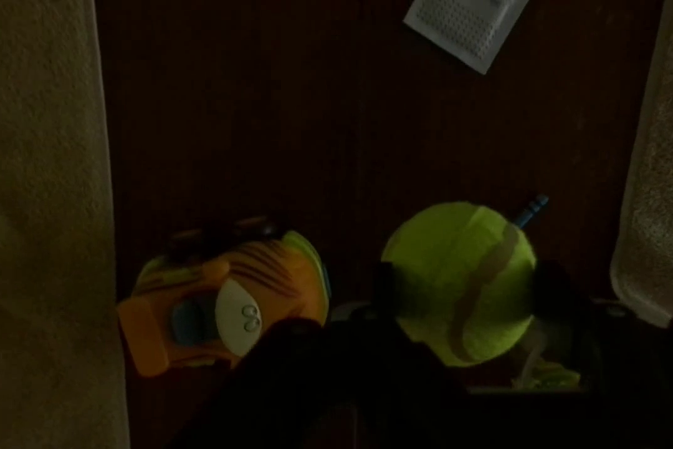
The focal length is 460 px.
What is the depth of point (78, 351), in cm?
31.9
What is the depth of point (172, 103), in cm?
30.0
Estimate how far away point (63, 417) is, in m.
0.329
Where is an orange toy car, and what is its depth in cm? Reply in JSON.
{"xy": [231, 299], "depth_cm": 26.6}
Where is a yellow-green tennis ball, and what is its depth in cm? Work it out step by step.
Pixel: (443, 246)
Edge pixels: (444, 203), (484, 362)
Span in the image = sqrt((484 - 444)^2 + (362 - 203)^2) = 164 px
Real span: about 6.1 cm
Depth = focal length * real span / span in the image = 460 * 6.1 / 164 = 17.1 cm
